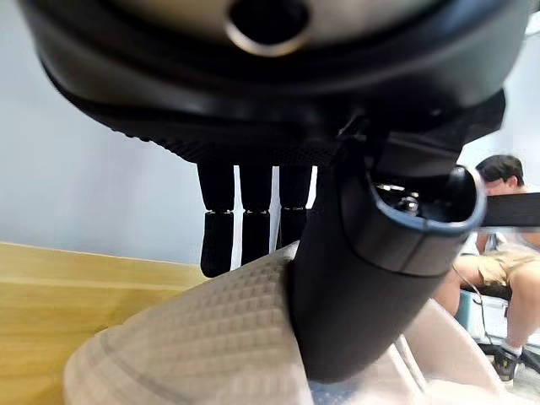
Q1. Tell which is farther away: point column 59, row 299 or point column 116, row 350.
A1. point column 59, row 299

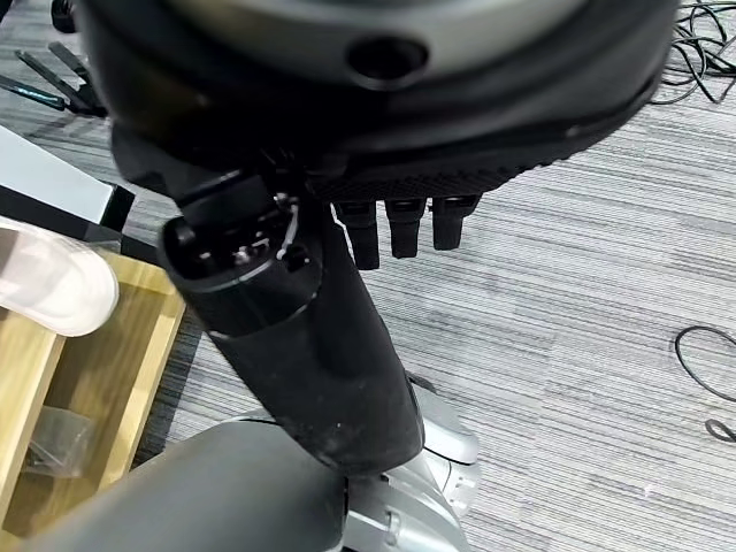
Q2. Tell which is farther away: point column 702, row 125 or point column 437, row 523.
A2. point column 702, row 125

